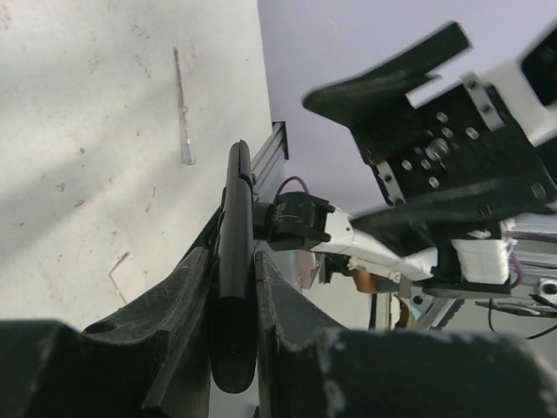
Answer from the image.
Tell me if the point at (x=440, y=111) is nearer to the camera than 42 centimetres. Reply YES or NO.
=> YES
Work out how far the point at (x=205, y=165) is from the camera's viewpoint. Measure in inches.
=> 20.6
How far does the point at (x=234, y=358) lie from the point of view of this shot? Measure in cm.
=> 10.7
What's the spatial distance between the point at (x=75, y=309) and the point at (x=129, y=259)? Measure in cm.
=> 7.6
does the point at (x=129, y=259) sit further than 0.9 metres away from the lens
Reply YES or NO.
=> NO
